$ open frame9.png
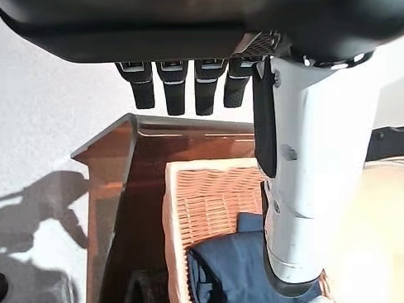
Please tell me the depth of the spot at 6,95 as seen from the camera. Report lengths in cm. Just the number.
55.4

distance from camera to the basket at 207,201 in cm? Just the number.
31.9

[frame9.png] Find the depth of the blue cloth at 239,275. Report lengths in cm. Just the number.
27.3

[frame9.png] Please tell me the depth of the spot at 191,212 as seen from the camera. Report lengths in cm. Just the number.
30.2

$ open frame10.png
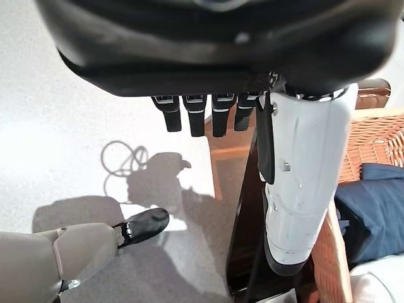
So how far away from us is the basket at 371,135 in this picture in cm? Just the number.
28.5

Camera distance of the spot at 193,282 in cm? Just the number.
50.1

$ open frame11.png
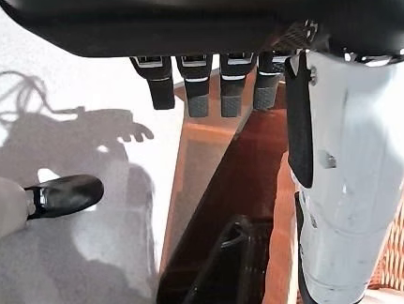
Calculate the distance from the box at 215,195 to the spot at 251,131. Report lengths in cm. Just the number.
11.4

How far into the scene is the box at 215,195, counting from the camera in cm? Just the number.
41.8

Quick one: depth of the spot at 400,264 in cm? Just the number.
38.2

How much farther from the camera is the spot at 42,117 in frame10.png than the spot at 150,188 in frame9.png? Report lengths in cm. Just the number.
17.6

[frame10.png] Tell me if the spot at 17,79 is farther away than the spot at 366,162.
yes

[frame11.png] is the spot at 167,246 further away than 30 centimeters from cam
yes

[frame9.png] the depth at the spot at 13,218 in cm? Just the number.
49.8

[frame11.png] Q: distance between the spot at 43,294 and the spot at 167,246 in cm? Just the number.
21.7

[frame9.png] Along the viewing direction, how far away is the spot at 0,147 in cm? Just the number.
51.9

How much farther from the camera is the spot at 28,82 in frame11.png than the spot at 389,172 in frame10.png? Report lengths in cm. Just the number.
26.9

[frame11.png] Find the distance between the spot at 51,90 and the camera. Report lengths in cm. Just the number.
55.2

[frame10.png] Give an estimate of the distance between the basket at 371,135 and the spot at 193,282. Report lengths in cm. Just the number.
48.7

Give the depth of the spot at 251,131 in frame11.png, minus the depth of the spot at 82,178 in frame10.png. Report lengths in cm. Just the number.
-15.9

